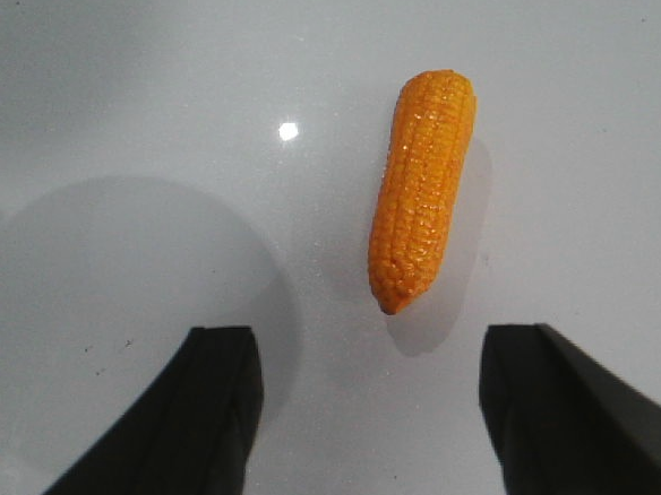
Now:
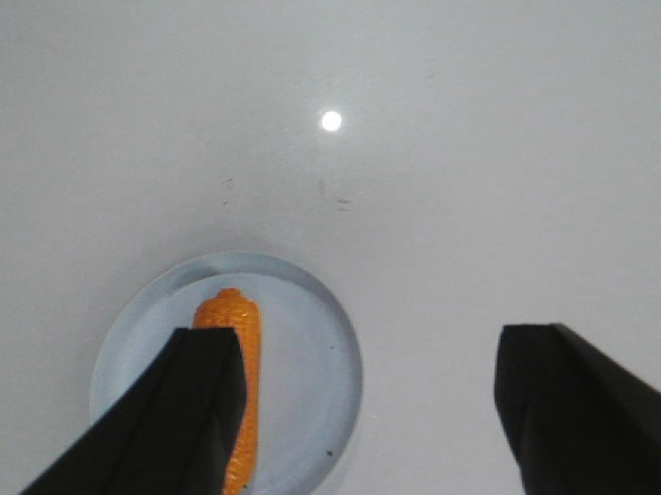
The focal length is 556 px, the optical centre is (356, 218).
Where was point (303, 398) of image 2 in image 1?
[142, 132]
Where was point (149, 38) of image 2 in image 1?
out of view
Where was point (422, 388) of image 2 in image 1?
[268, 82]
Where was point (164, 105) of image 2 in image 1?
out of view
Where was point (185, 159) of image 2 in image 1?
out of view
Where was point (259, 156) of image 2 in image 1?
out of view
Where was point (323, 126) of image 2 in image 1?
out of view
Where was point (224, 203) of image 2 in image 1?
[20, 2]
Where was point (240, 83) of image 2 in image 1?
out of view
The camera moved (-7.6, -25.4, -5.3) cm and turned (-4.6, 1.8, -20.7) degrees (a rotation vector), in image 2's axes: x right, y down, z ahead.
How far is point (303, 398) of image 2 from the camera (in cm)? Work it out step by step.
In image 1: (142, 132)
Lens distortion: small
Corrected for the turn = (142, 132) rotated by (4.6, -1.8, 20.7) degrees = (171, 9)
Disparity in y = 9 - 398 = -389 px
Pixels from centre = 9 - 218 = -209 px
Depth = (focal length × move down - pixels from centre × move ahead) / disparity = (556 × (-25.4) - (-209) × (-5.3)) / (-389) = (-14122.4 - 1107.7) / (-389) = -15230.1 / (-389) = 39.2 cm
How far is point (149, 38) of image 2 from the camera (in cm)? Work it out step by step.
In image 1: out of view, so can't triangulate
Depth ≈ 47.4 cm
